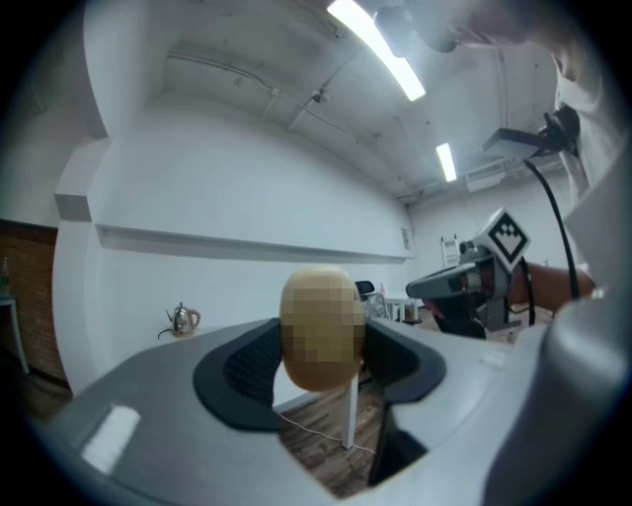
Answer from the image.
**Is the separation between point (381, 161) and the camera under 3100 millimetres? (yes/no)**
yes

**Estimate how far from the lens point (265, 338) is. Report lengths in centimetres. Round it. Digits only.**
7

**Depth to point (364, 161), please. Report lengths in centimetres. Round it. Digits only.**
226

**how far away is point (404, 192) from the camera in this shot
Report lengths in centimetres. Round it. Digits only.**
311

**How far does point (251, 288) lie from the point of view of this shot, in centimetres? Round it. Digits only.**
121

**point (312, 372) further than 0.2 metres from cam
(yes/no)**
no

